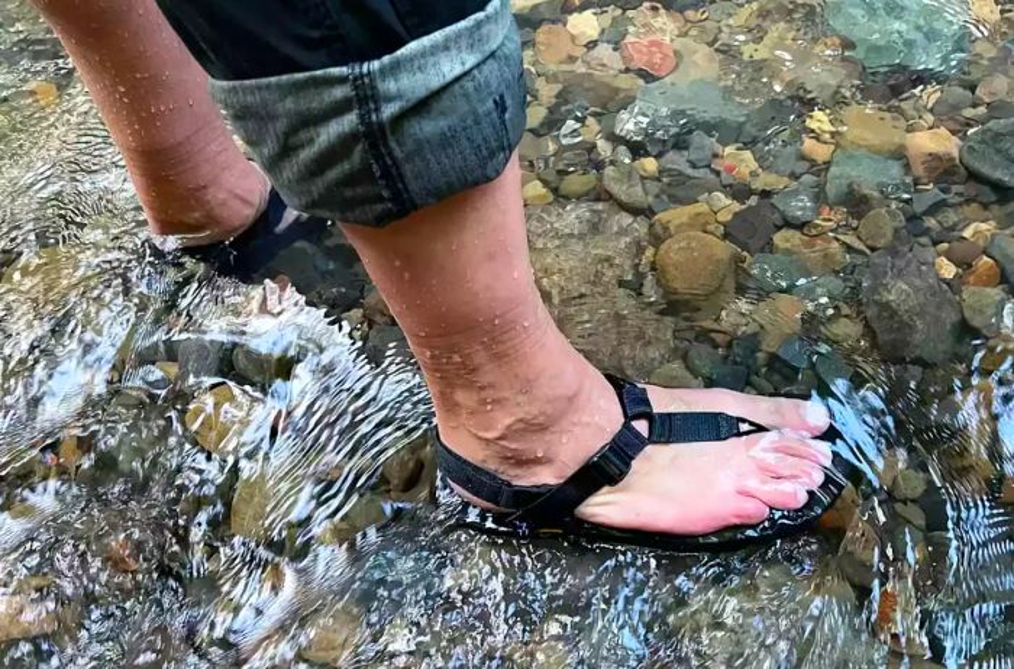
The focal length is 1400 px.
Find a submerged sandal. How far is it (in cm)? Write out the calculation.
Position in the image: (616, 466)
Endpoints: (451, 481), (853, 475)
Apparent span = √((853 − 451)² + (481 − 475)²) = 402 px
Actual span ≈ 24.7 cm
Distance from the camera = focal length × actual span ÷ apparent span = 1400 × 24.7 ÷ 402 = 86.0 cm
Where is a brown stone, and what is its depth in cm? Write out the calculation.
Position in the image: (694, 267)
Endpoints: (658, 270), (733, 262)
Apparent span = √((733 − 658)² + (270 − 262)²) = 75 px
Actual span ≈ 5.4 cm
Distance from the camera = focal length × actual span ÷ apparent span = 1400 × 5.4 ÷ 75 = 100.8 cm
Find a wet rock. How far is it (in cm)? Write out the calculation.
Position in the image: (681, 115)
Endpoints: (617, 119), (749, 110)
Apparent span = √((749 − 617)² + (119 − 110)²) = 132 px
Actual span ≈ 10.6 cm
Distance from the camera = focal length × actual span ÷ apparent span = 1400 × 10.6 ÷ 132 = 112.4 cm
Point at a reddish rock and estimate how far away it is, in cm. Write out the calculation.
Position in the image: (649, 55)
Endpoints: (620, 48), (675, 62)
Apparent span = √((675 − 620)² + (62 − 48)²) = 57 px
Actual span ≈ 4.8 cm
Distance from the camera = focal length × actual span ÷ apparent span = 1400 × 4.8 ÷ 57 = 117.9 cm
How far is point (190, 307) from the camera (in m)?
1.026
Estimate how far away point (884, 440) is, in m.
0.885
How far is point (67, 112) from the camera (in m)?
1.229
